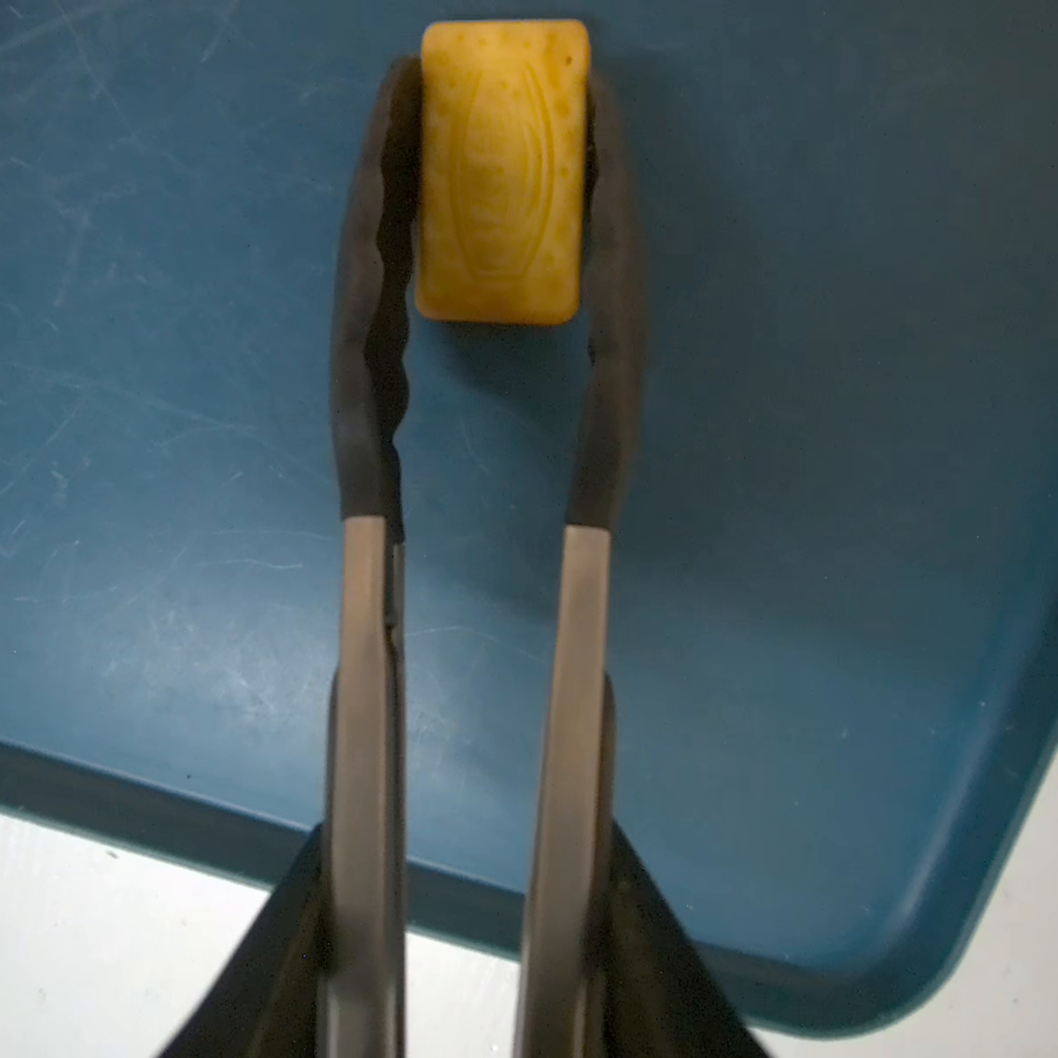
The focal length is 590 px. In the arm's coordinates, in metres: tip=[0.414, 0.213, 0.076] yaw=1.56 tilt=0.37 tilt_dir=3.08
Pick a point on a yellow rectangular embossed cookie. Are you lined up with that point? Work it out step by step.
Yellow rectangular embossed cookie: pixel (502, 175)
Where the gripper would land: (450, 708)
Offset right in the picture ≈ 0.010 m
Offset up in the picture ≈ 0.113 m
Picture right, in the arm's axes = (cos(yaw), sin(yaw)) = (cos(1.56), sin(1.56)) = (0.011, 1.000)
Picture up, in the arm's axes = (-sin(yaw), cos(yaw)) = (-1.000, 0.011)
Move = offset right × picture right + offset up × picture up = 0.010 × (0.011, 1.000) + 0.113 × (-1.000, 0.011) = (-0.113, 0.011) m
Goal = tip + move = (0.414, 0.213) + (-0.113, 0.011) = (0.301, 0.224) m
Length of the move = √((-0.113)² + 0.011²) = 0.114 m
Lined up (within 0.02 m)? 0.114 ≥ 0.02, so no
